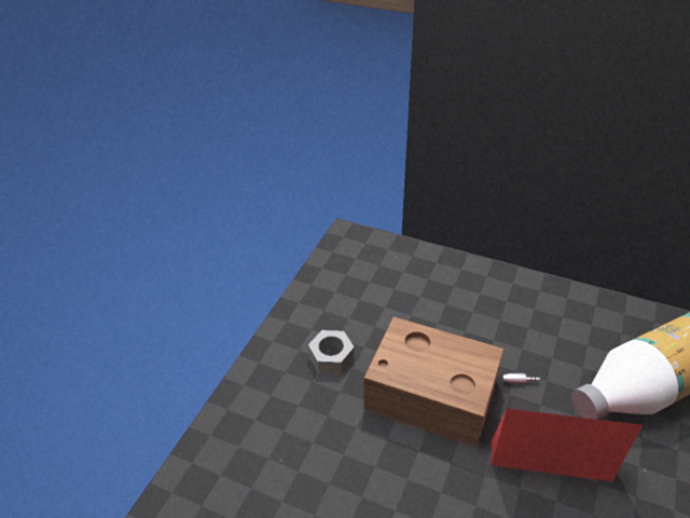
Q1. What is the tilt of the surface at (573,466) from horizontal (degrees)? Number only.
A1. 90

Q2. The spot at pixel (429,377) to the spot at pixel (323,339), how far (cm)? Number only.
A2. 12.2

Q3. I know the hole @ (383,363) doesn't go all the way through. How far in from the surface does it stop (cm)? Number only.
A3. 0.5

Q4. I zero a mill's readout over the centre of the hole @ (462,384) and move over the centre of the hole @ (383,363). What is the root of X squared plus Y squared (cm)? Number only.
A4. 7.1

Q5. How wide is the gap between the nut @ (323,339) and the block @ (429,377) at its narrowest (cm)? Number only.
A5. 3.0

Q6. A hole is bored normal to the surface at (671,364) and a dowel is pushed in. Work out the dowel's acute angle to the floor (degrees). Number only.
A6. 64

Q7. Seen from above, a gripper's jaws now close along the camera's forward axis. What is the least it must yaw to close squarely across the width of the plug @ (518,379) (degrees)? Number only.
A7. 3

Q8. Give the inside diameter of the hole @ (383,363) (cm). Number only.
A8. 0.9

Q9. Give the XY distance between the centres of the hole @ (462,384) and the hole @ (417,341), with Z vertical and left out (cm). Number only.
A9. 5.9

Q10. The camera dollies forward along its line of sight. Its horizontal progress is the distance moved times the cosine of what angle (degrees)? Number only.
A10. 43

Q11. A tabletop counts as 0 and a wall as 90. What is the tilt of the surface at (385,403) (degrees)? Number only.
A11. 90

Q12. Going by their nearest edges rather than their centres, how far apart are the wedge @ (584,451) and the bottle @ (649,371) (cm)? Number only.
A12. 2.2

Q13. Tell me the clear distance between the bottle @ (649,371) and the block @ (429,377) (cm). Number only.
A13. 6.5

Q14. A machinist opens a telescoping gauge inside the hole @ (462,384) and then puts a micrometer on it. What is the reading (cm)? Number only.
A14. 2.2

